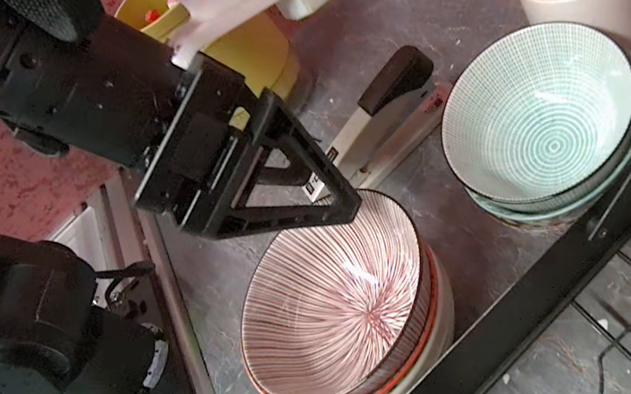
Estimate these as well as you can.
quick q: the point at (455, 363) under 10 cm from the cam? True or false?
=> False
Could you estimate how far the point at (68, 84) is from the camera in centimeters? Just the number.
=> 24.4
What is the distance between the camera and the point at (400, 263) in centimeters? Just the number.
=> 32.0
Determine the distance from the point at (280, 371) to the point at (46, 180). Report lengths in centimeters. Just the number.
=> 51.6
